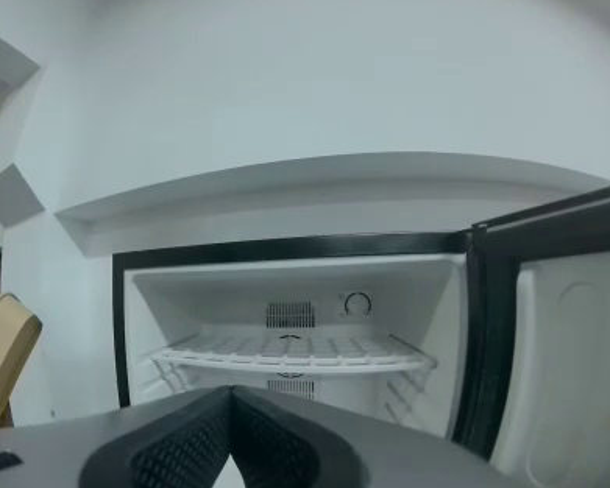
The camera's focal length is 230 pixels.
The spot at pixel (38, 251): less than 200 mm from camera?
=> No.
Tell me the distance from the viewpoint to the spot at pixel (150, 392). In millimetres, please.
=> 231 mm.
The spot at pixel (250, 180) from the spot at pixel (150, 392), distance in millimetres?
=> 543 mm.
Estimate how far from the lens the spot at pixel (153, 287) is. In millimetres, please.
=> 267 mm.
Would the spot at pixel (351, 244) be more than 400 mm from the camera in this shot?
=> No.
